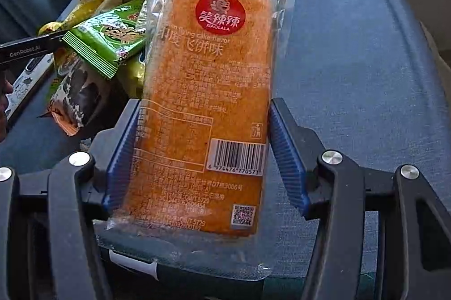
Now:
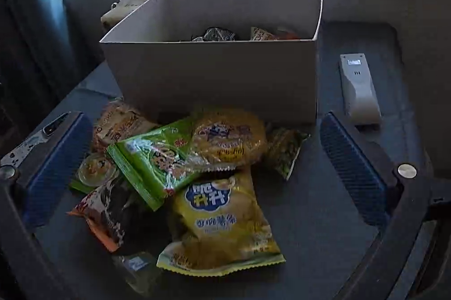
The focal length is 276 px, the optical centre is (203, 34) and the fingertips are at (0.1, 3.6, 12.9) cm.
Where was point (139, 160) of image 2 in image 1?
[91, 35]
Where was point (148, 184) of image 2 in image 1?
[101, 54]
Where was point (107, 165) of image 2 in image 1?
[68, 56]
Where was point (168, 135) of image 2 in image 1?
[121, 12]
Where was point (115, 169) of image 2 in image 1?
[74, 55]
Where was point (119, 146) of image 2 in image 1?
[73, 30]
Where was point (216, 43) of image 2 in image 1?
out of view
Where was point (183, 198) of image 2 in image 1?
[138, 62]
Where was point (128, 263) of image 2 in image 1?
[92, 144]
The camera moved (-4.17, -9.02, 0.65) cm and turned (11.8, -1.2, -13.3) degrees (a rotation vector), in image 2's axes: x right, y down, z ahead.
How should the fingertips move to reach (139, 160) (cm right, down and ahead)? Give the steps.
Same point in image 1: (91, 35)
Lens distortion: too large to triangulate
Depth by eye: about 23.1 cm
Right of the camera: about -5.9 cm
Down from the camera: about 11.5 cm
Offset = (right, down, depth) - fingertips = (-5.9, 11.5, 23.1) - (0.1, 3.6, 12.9) = (-6.0, 7.9, 10.2) cm
If I closed now, would that point be between the fingertips? no
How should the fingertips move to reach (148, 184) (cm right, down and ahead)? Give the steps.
Same point in image 1: (101, 54)
Lens distortion: too large to triangulate
Depth by eye: about 21.2 cm
Right of the camera: about -4.8 cm
Down from the camera: about 13.1 cm
Offset = (right, down, depth) - fingertips = (-4.8, 13.1, 21.2) - (0.1, 3.6, 12.9) = (-4.9, 9.5, 8.3) cm
If I closed now, would that point be between the fingertips? no
